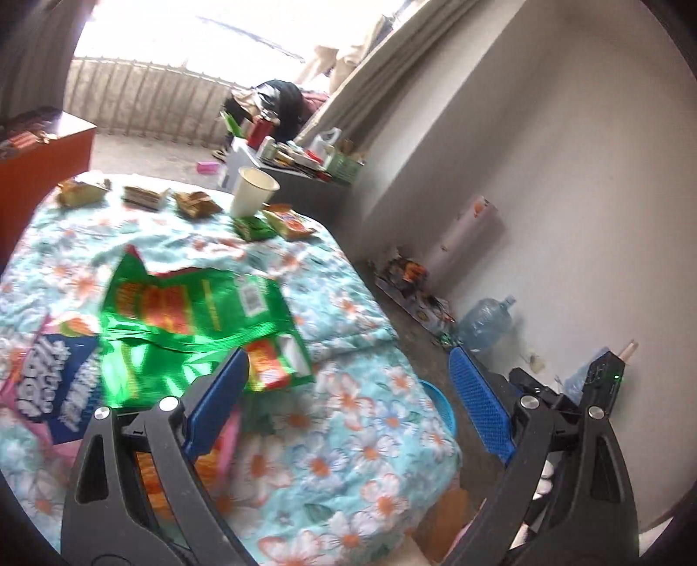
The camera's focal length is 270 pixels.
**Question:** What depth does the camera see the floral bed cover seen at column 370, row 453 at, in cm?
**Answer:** Its depth is about 25.1 cm.

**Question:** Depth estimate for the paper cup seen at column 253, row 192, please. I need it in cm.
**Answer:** Estimated at 40.1 cm.

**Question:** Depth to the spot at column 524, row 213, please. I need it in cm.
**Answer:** The camera is 138.9 cm from the spot at column 524, row 213.

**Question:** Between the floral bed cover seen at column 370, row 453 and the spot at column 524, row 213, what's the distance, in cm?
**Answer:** 166.7 cm

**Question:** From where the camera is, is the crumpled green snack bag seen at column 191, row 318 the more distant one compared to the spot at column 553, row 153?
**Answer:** no

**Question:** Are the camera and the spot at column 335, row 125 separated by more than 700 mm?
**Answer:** yes

